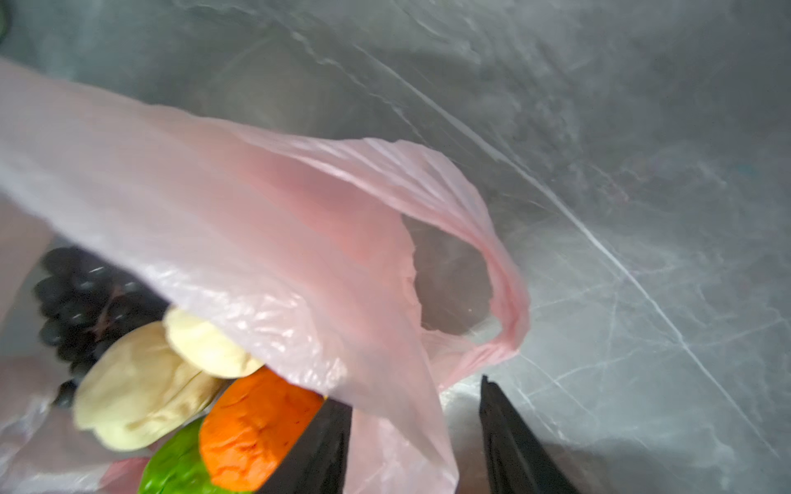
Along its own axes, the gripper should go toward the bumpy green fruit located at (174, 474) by 14.5 cm left and 11.0 cm down.
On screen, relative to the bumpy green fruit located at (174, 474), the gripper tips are higher.
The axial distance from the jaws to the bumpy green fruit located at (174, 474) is 3.1 cm.
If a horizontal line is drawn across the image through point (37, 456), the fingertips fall above it.
